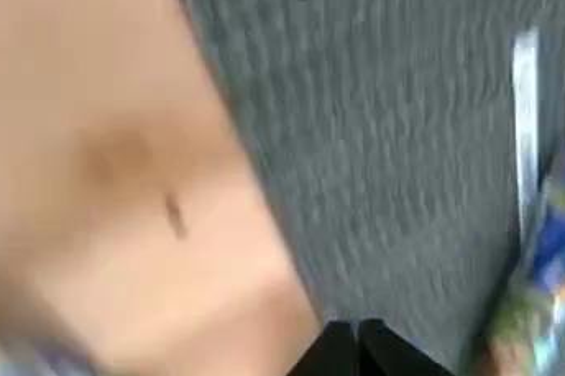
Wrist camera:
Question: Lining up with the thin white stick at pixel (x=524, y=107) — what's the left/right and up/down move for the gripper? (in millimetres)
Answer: Correction is 62 mm to the right and 38 mm up.

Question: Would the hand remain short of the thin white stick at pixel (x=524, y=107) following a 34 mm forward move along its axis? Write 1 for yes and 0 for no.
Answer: 1

